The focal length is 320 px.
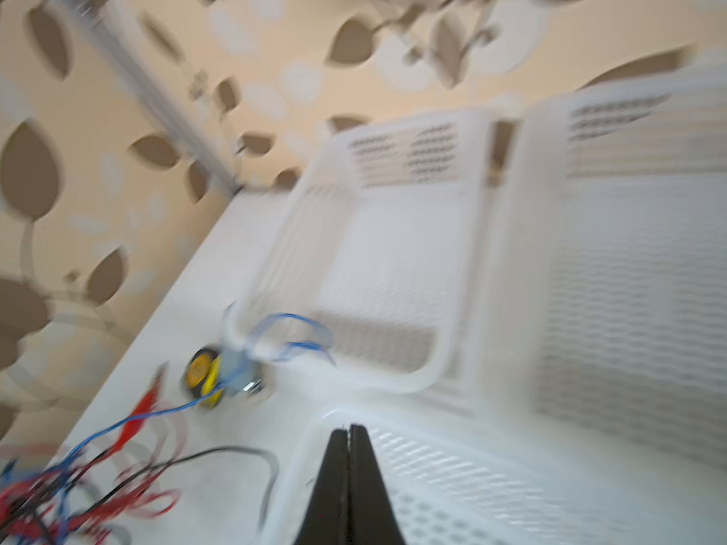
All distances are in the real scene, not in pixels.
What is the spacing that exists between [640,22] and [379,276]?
0.355 meters

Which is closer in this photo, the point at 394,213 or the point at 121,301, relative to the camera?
the point at 394,213

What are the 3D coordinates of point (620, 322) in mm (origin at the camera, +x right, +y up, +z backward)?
(237, -43, -311)

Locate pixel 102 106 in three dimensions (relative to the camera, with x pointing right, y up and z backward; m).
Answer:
(-0.500, 0.298, -0.580)

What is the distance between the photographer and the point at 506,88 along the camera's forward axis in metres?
0.389

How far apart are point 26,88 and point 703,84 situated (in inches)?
35.17

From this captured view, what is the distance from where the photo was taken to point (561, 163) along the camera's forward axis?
39.4 centimetres

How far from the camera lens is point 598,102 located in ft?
1.138

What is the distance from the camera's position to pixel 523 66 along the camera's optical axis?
364mm

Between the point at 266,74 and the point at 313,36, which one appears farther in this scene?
the point at 266,74

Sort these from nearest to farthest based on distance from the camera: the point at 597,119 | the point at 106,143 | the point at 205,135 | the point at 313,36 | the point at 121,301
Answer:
the point at 597,119, the point at 313,36, the point at 106,143, the point at 121,301, the point at 205,135

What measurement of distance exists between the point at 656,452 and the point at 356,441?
0.291 meters

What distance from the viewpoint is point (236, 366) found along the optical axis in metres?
0.392

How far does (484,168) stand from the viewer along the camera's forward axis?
1.131 ft

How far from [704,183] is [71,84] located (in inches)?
36.37

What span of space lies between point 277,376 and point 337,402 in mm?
194

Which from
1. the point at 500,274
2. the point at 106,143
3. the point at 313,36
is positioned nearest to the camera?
the point at 500,274

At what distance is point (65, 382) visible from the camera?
1.924ft

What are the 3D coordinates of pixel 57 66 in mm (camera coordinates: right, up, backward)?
(-531, 334, -520)

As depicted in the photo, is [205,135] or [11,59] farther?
[205,135]

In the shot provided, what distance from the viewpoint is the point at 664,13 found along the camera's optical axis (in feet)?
0.957

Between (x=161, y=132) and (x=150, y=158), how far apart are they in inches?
2.44

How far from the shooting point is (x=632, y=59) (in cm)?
32.5
